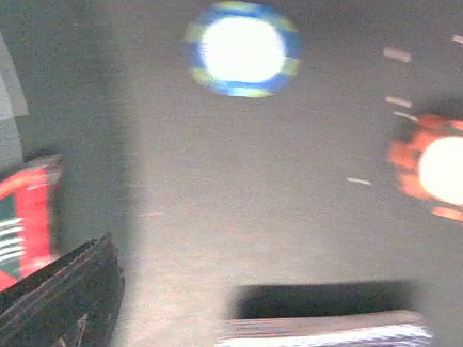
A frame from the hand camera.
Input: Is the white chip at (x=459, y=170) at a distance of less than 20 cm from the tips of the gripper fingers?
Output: yep
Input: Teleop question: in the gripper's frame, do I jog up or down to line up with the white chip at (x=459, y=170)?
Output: down
